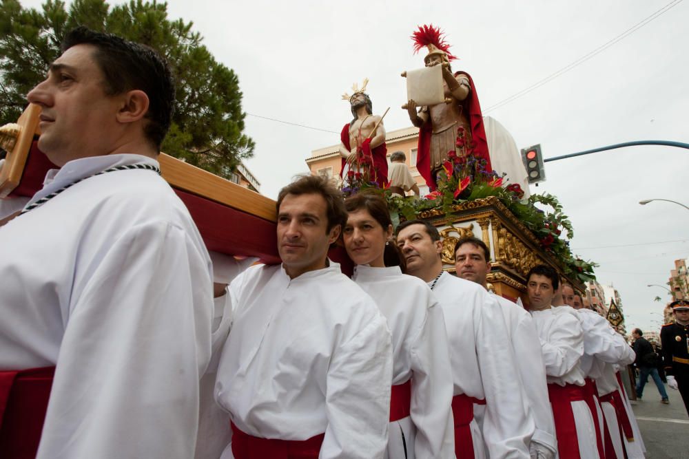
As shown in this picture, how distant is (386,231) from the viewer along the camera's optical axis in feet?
8.02

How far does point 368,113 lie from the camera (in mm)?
5781

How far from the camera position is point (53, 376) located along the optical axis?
2.82 ft

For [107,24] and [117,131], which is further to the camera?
[107,24]

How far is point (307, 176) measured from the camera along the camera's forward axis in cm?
194

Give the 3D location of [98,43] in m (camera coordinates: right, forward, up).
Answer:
(-0.67, 1.19, 0.51)

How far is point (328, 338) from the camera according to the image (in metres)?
1.56

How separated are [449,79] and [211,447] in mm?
4699

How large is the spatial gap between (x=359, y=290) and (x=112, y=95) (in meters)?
1.09

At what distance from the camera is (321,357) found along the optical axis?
1523 mm

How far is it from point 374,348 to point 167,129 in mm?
999

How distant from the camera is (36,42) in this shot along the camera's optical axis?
7.43m

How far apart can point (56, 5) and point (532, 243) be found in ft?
29.2

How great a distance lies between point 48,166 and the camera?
1167 millimetres

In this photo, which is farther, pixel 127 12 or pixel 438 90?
pixel 127 12

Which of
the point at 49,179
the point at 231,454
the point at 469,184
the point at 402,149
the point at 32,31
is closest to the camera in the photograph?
the point at 49,179

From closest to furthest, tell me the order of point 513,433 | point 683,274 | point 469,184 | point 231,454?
1. point 231,454
2. point 513,433
3. point 469,184
4. point 683,274

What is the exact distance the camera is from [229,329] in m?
1.85

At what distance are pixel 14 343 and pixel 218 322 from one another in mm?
975

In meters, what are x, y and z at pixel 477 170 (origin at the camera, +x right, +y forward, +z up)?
(1.38, 4.57, 0.62)

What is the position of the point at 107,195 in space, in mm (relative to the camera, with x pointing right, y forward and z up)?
(-521, 967, 74)

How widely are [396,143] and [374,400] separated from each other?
109 ft

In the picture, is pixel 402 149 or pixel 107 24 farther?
pixel 402 149
